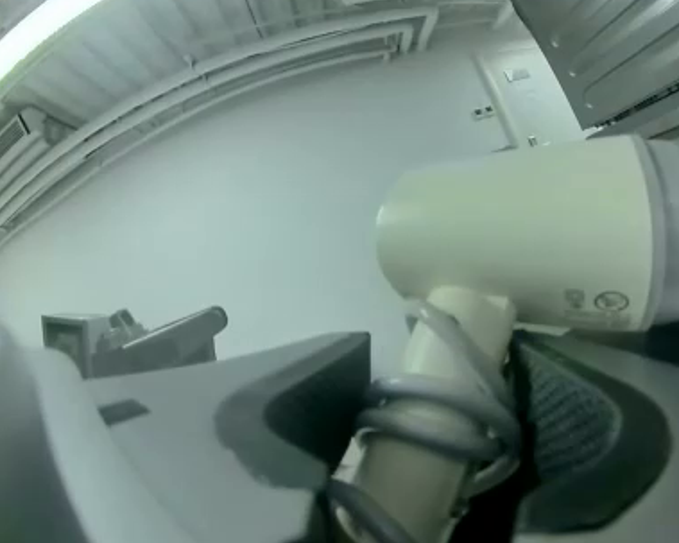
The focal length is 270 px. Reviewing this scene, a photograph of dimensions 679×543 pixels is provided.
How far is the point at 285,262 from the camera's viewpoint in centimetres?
204.7

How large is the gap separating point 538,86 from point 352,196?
207.4 centimetres

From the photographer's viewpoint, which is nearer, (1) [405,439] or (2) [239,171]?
(1) [405,439]

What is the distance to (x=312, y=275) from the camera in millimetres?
2036

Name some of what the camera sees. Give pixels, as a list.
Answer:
- hair dryer (543, 237)
- grey cord (375, 520)

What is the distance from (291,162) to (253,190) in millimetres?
349

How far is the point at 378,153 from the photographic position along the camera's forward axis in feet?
6.205

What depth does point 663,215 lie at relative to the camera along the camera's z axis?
0.136 ft

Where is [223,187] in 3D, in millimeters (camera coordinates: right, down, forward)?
(-906, -587, 2042)

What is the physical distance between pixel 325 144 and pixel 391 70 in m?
0.851

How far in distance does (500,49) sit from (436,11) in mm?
915

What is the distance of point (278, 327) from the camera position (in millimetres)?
2109

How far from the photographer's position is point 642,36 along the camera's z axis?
160 millimetres

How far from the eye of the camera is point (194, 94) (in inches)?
67.87

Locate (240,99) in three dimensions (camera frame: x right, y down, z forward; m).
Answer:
(-0.883, -1.302, 1.963)

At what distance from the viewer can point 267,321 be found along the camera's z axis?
211.3cm

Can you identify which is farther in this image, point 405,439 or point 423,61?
point 423,61

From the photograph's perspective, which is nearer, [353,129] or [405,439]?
[405,439]
